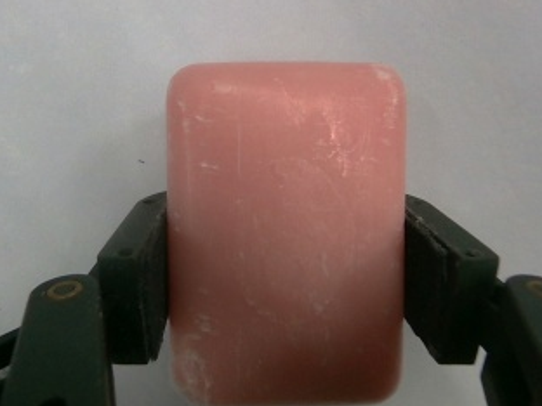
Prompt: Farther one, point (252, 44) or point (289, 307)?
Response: point (252, 44)

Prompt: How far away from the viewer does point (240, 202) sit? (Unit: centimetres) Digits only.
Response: 7.0

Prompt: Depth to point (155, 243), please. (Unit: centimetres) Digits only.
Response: 7.1

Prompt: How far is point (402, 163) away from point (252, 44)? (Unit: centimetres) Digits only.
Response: 5.5

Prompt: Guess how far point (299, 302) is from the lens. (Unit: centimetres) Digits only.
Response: 7.3

